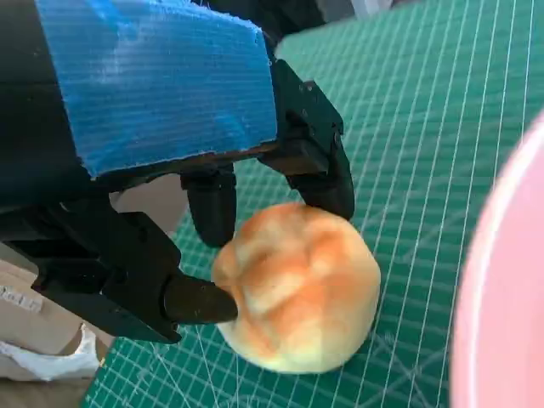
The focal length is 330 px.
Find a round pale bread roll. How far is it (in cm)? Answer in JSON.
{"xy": [299, 272], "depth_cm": 12.2}
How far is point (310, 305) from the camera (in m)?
0.118
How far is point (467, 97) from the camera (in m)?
0.196
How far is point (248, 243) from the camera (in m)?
0.131
